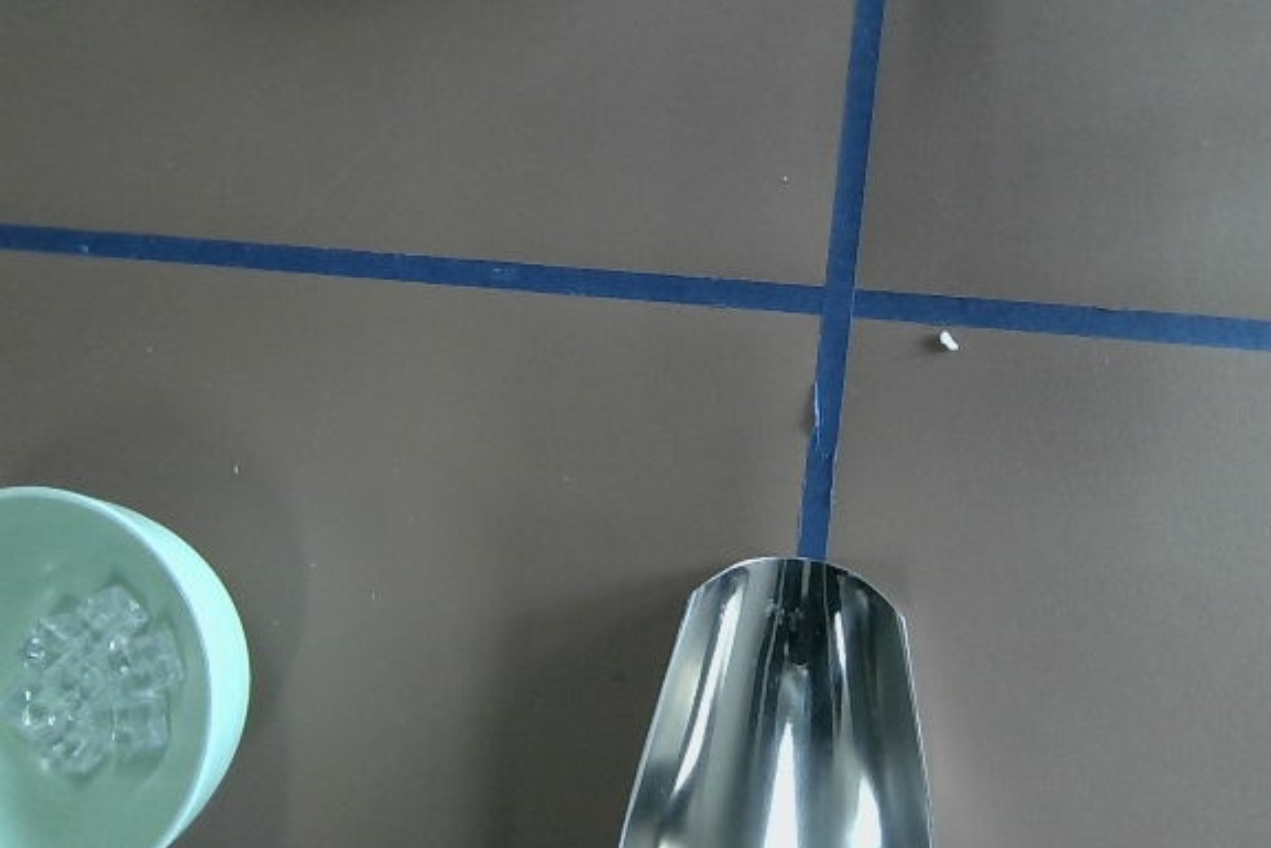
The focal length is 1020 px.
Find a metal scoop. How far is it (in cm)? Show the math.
Location: (776, 835)
Edges: (642, 763), (921, 763)
Size in the image = 921 − 642 = 279 px
Real size ≈ 9.0 cm
Depth = focal length × real size / size in the image = 1020 × 9.0 / 279 = 32.9 cm
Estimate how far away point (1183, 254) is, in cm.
33.8
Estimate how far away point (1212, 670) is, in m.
0.333
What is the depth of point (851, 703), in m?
0.329
